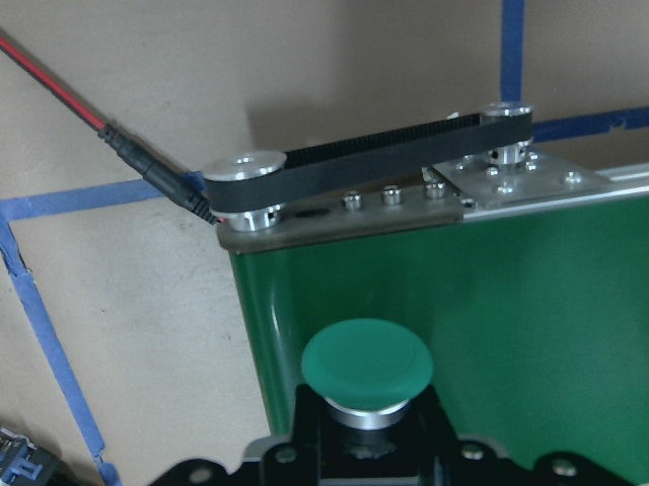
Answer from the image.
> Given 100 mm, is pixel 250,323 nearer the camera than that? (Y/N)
N
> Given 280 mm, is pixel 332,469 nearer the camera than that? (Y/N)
Y
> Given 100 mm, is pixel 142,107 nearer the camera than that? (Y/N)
N
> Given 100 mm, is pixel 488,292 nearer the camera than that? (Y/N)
N
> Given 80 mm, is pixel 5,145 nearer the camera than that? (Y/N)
N
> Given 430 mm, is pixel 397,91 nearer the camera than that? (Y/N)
Y
